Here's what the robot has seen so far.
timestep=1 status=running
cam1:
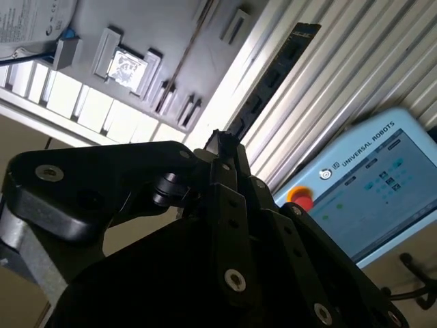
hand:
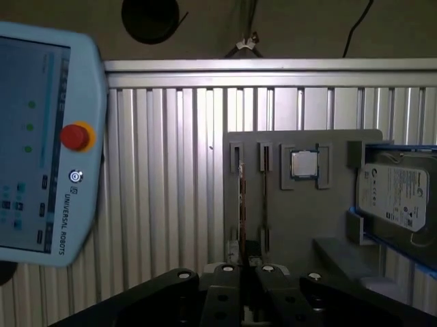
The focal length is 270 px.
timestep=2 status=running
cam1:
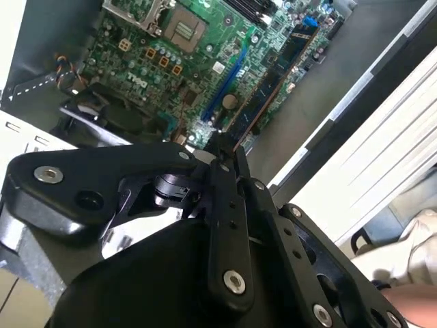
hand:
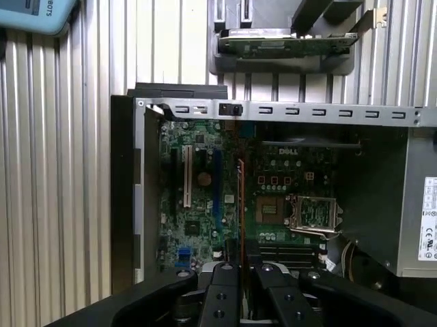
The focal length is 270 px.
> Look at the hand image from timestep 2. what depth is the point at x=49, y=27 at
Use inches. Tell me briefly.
About 14.0 inches.
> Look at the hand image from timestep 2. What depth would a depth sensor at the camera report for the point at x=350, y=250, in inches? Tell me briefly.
The depth is 15.3 inches.
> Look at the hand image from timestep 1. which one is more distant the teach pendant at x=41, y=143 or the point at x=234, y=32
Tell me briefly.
I think the point at x=234, y=32.
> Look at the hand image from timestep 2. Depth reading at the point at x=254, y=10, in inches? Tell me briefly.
14.7 inches, roughly.
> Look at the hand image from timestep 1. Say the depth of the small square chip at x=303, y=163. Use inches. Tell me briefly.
I'd say 13.4 inches.
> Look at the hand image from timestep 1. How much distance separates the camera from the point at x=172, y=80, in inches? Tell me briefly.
Maybe 13.9 inches.
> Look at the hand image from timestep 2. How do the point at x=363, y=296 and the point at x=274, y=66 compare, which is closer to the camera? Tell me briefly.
That would be the point at x=363, y=296.
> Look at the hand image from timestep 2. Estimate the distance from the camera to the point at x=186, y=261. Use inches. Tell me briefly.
Approximately 15.4 inches.
